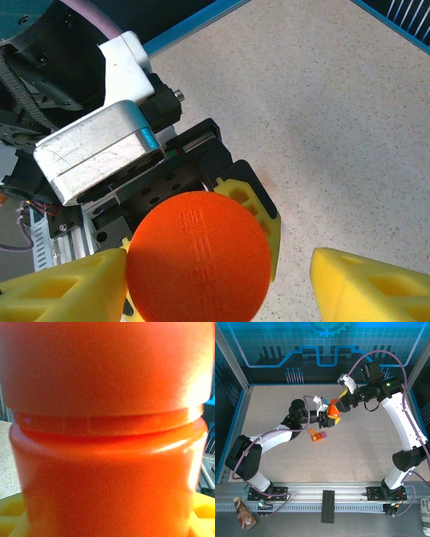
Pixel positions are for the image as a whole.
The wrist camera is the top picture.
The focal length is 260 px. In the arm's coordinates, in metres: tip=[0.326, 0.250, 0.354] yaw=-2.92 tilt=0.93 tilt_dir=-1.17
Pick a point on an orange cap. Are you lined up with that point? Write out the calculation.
Orange cap: at (199, 258)
Where the gripper would land if it went straight down: (219, 261)
Offset right in the picture ≈ -0.004 m
Offset up in the picture ≈ 0.000 m
Picture right, in the arm's axes = (cos(yaw), sin(yaw)) = (cos(-2.92), sin(-2.92)) = (-0.976, -0.220)
Picture up, in the arm's axes = (-sin(yaw), cos(yaw)) = (0.220, -0.976)
Move = offset right × picture right + offset up × picture up = -0.004 × (-0.976, -0.220) + 0.000 × (0.220, -0.976) = (0.004, 0.001) m
Goal = tip + move = (0.326, 0.250) + (0.004, 0.001) = (0.330, 0.251) m
Length of the move = √(0.004² + 0.001²) = 0.004 m
Lined up (within 0.02 m)? 0.004 < 0.02, so yes
